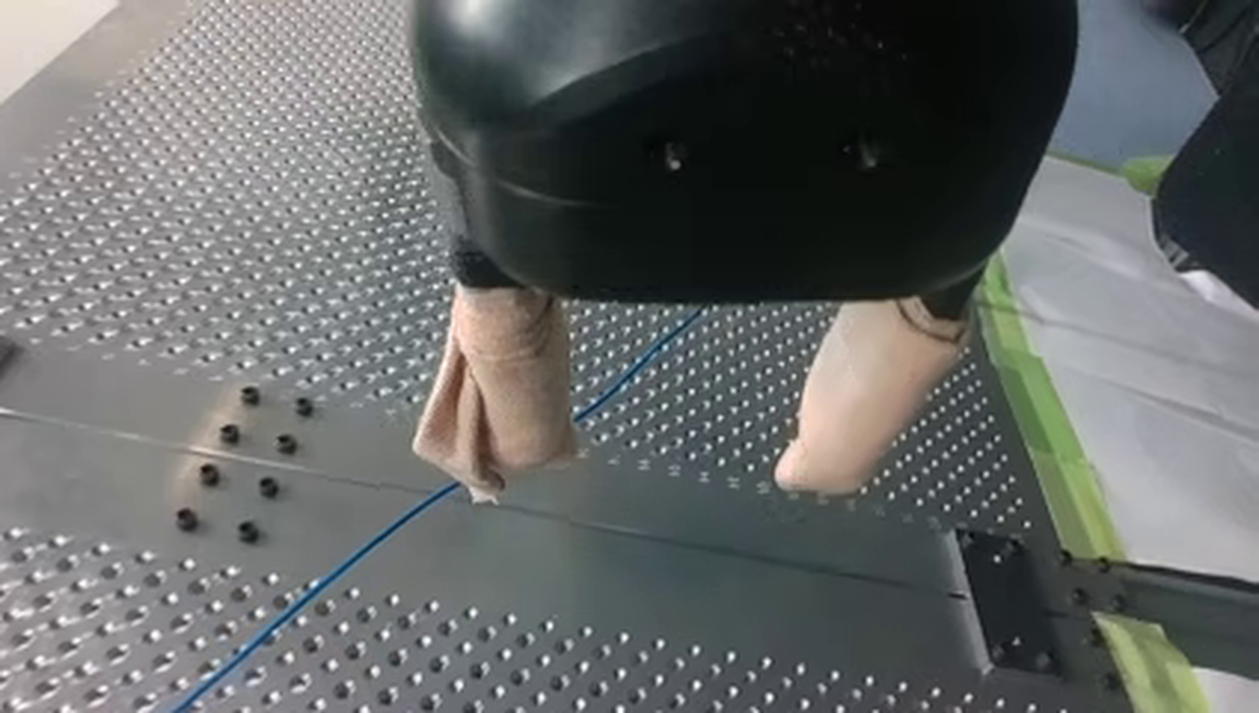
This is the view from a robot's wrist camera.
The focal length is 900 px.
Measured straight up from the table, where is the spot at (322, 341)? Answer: around 0.0 centimetres
